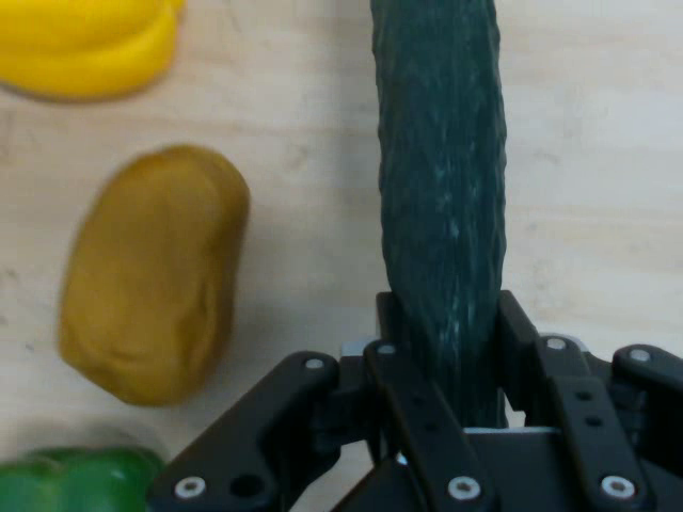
Which is farther away in this picture, the yellow pepper located at [92, 43] or the dark green cucumber located at [440, 213]?
The yellow pepper
The brown potato located at [149, 271] — depth? Roughly is fine. Spell it out.
Nine inches
For a 5.1 inches opening, is the brown potato located at [149, 271] narrow enough? Yes or no?
Yes
What's the biggest dimension of the brown potato located at [149, 271]? Roughly is fine. Spell it out.
Four inches
